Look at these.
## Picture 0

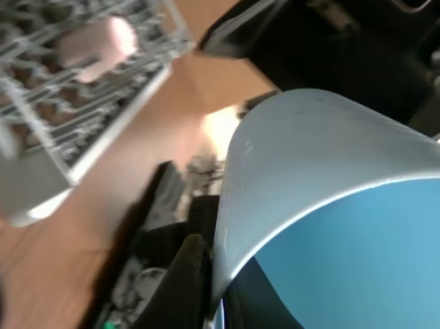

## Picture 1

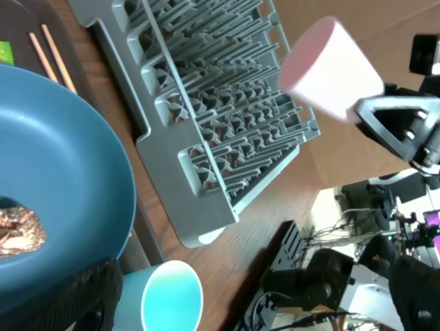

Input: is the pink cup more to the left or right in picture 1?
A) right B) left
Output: A
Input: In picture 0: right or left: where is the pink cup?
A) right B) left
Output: B
